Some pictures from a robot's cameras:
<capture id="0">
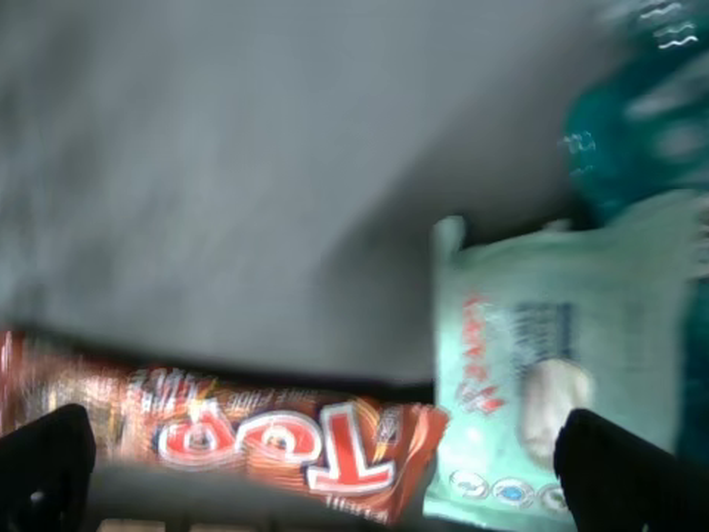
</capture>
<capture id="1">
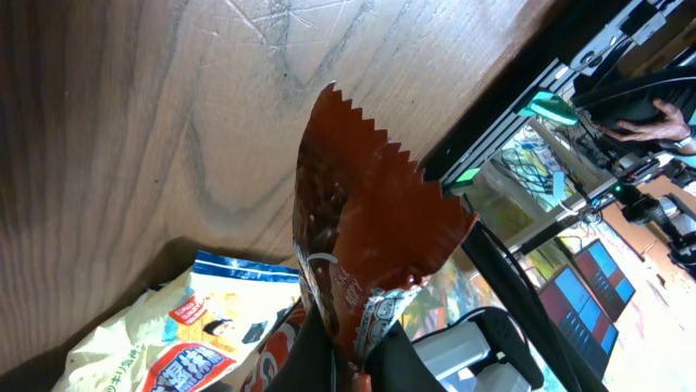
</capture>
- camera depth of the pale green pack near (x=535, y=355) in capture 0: 0.16 m
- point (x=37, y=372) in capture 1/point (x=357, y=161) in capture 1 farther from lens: point (x=37, y=372) in capture 1
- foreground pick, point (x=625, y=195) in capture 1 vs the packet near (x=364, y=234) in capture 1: the packet near (x=364, y=234) in capture 1
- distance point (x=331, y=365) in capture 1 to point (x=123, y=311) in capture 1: 0.23 m
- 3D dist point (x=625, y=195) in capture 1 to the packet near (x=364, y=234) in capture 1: 1.35 m
